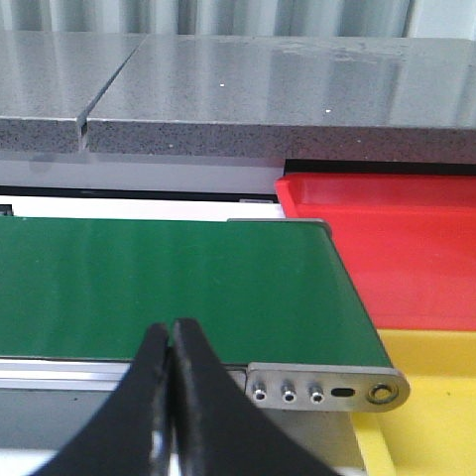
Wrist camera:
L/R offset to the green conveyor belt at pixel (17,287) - left: 9.8 cm
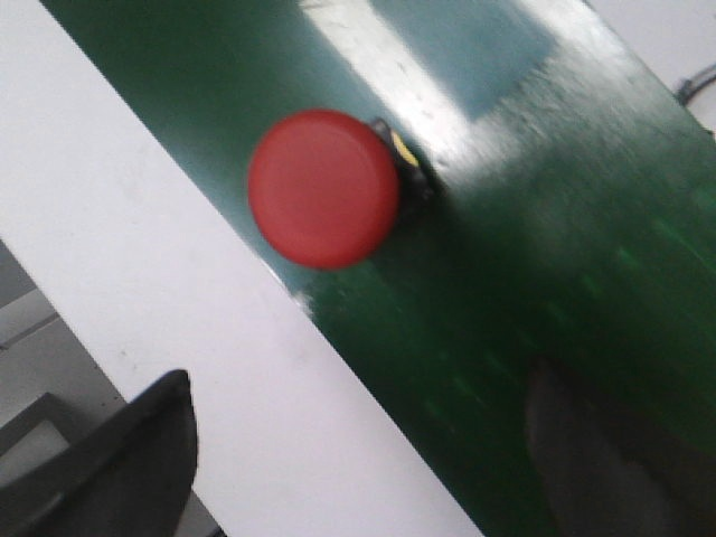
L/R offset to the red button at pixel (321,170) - left: 1.1 cm
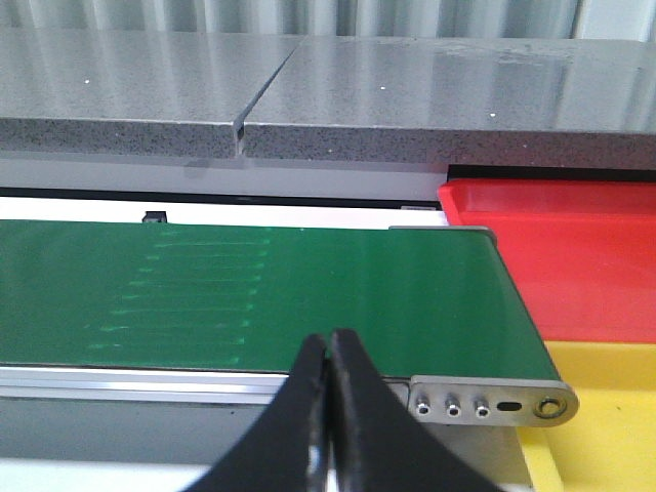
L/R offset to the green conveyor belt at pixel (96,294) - left: 14.2 cm
